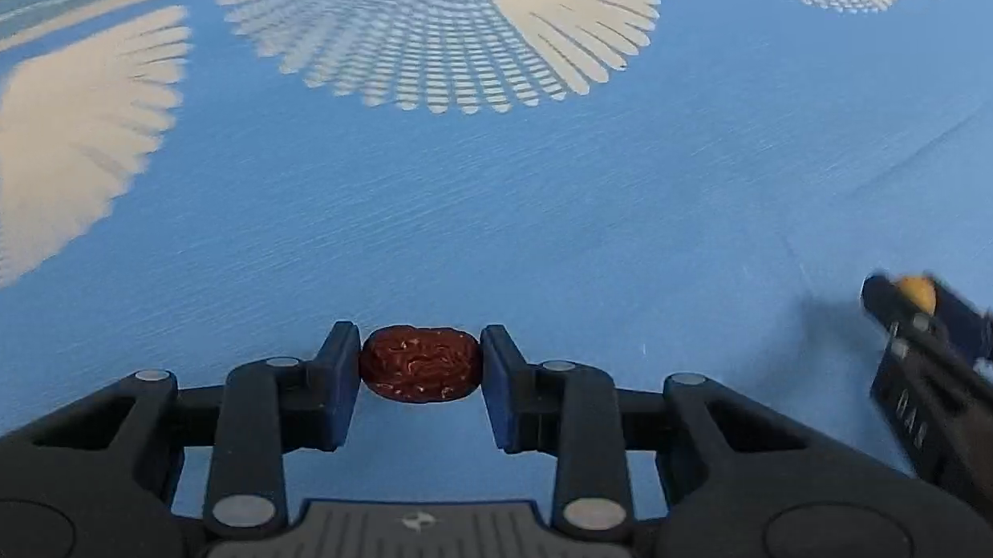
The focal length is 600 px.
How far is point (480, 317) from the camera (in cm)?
22.7
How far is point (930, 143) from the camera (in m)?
0.274
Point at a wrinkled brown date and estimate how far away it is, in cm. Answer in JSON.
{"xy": [411, 365], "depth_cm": 13.4}
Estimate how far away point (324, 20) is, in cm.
32.4
